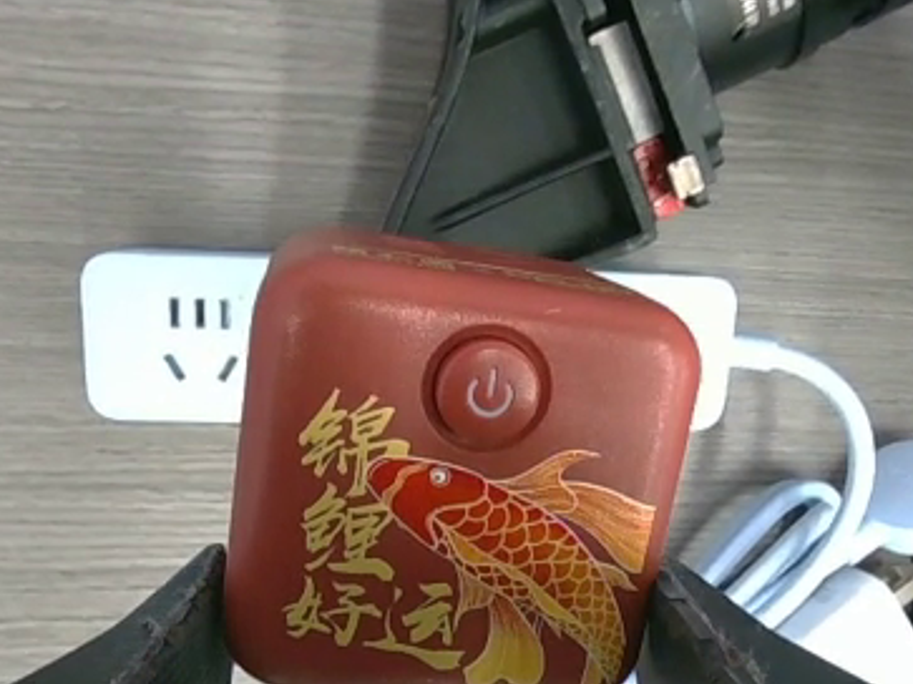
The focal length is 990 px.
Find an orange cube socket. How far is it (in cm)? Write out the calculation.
Location: (464, 431)
Edges: (239, 448), (673, 502)
Apparent span = √((673 − 239)² + (502 − 448)²) = 437 px
True span ≈ 5.6 cm
Distance from the camera = focal length × true span ÷ apparent span = 990 × 5.6 ÷ 437 = 12.7 cm
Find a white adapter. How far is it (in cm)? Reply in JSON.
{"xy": [169, 315], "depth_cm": 26.0}
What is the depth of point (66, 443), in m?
0.285
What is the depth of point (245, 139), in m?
0.286
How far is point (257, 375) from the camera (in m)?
0.120
